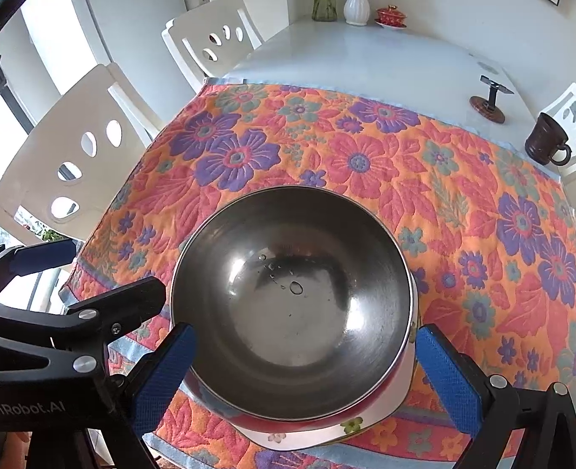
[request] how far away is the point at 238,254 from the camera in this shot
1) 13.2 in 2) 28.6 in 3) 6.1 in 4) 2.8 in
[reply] 3)
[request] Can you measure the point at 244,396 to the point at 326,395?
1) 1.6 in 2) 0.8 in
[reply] 1)
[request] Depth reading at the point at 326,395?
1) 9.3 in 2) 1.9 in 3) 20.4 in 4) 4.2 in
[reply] 4)
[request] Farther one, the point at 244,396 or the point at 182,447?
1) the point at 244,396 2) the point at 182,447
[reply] 2)
